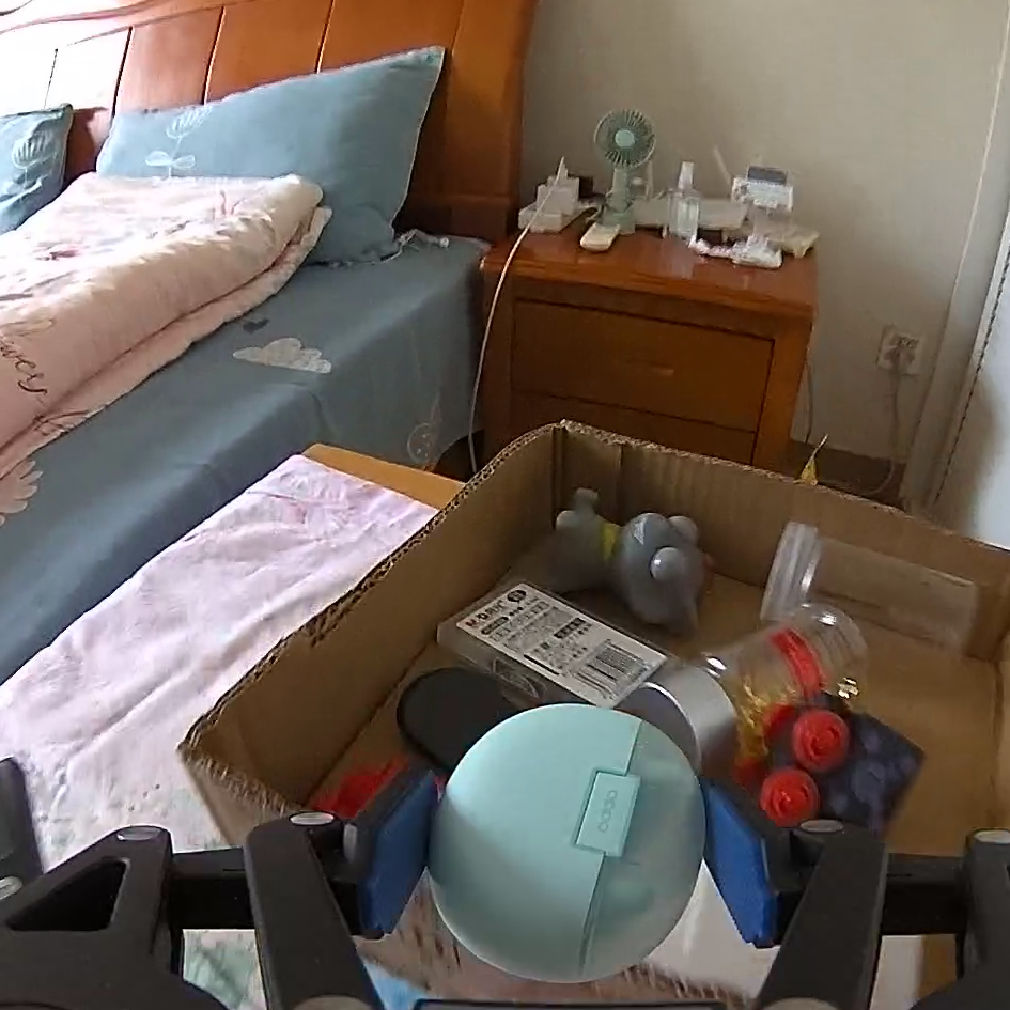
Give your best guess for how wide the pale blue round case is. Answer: In reality, the pale blue round case is 1.7 inches wide.
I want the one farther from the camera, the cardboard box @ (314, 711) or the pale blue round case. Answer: Of the cardboard box @ (314, 711) and the pale blue round case, the camera is farther from the cardboard box.
